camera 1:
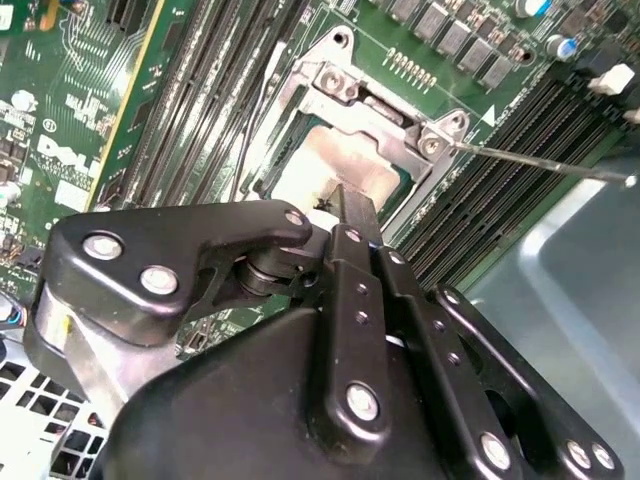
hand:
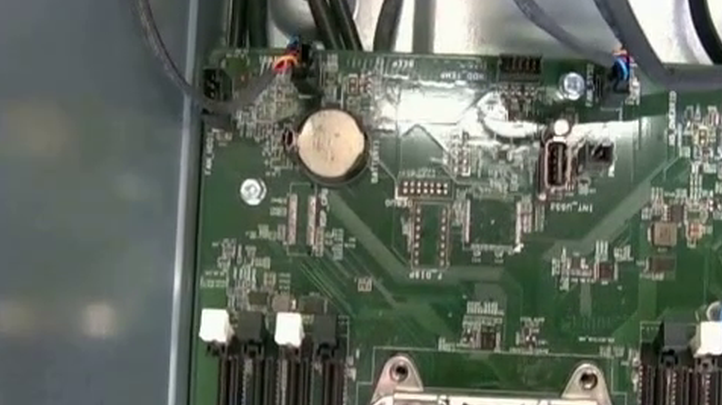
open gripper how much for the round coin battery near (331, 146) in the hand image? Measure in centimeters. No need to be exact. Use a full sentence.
A gripper closing on the round coin battery near (331, 146) in the hand image needs an opening of about 2 cm.

